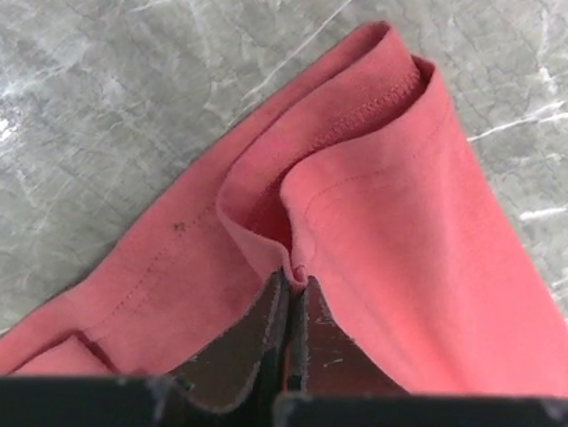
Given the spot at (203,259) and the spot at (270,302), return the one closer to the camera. spot at (270,302)
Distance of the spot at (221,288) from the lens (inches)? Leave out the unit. 7.5
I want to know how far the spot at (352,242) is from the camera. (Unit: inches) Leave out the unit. 7.6
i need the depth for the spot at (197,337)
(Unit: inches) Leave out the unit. 7.7
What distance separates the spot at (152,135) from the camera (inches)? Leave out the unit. 6.8
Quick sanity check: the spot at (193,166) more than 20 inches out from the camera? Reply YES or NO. NO
